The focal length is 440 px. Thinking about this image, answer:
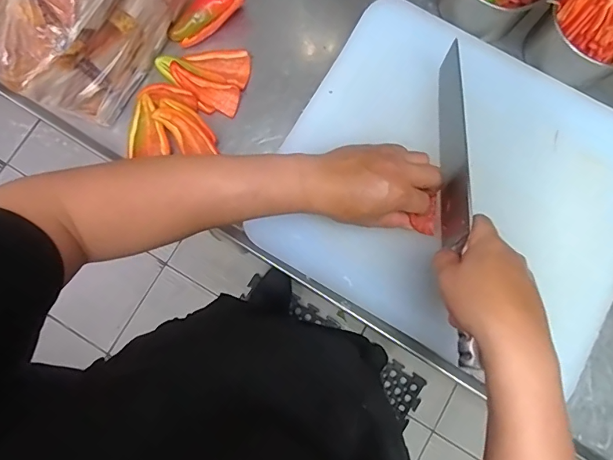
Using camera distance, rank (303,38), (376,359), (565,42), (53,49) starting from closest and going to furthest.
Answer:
(53,49)
(565,42)
(303,38)
(376,359)

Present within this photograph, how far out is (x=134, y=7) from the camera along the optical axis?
0.442 metres

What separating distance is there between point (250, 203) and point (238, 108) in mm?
191

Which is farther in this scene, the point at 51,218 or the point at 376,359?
the point at 376,359

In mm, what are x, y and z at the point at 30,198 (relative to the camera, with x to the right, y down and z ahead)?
(-200, -24, 324)

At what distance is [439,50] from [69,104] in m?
0.413

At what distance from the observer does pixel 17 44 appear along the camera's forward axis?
1.310 ft

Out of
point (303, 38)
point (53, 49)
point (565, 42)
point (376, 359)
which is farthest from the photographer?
point (376, 359)

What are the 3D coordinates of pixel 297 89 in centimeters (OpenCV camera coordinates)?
(-1.2, -17.7, 54.3)

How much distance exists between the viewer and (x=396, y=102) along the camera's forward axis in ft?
1.669

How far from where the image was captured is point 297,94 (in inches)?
21.35

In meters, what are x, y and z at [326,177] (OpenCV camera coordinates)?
(0.019, -0.049, 0.406)

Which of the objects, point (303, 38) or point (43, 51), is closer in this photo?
point (43, 51)

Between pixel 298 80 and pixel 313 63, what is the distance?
0.098ft

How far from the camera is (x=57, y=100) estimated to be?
0.446 meters

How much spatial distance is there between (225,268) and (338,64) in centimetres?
94.1

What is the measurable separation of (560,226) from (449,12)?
0.938ft

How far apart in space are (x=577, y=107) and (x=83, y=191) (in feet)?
1.732

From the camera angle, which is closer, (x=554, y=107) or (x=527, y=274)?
(x=527, y=274)

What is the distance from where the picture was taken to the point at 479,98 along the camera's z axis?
1.658ft

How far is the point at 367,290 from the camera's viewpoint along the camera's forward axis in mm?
501

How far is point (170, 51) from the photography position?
0.558 meters

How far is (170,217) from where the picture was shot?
37.1 centimetres
